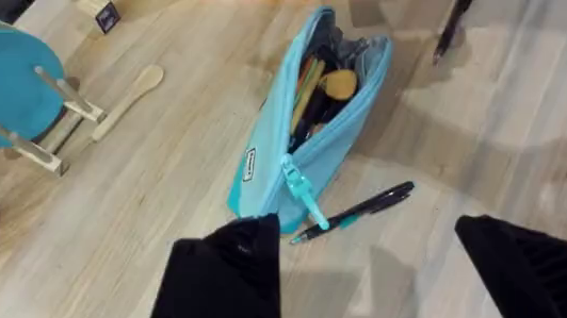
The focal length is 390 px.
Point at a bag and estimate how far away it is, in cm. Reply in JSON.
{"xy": [280, 182], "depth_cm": 32.7}
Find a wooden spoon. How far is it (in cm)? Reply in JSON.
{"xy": [150, 78], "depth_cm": 44.7}
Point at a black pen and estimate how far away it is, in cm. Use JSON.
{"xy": [397, 195], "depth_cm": 40.8}
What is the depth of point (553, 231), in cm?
40.9
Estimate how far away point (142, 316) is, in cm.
37.7
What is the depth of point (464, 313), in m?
0.38
